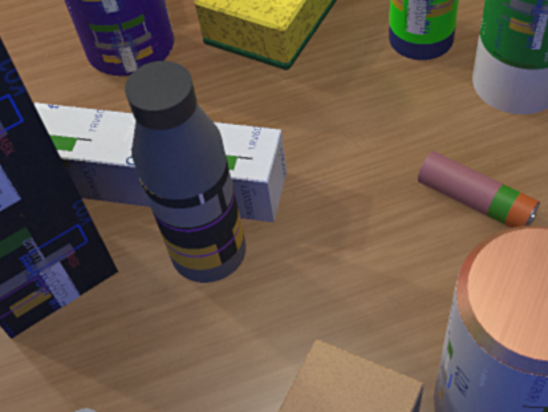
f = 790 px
Distance of the can @ (526, 343) from the lens?
285 mm
Distance of pixel (398, 282) from the lens?
444 mm
Distance of pixel (86, 56) from the lens?
556 mm
Distance of pixel (486, 205) from the lens?
450 mm
Distance of pixel (136, 59) from the lens?
539 mm
Distance of pixel (230, 206) from the lens?
418 mm
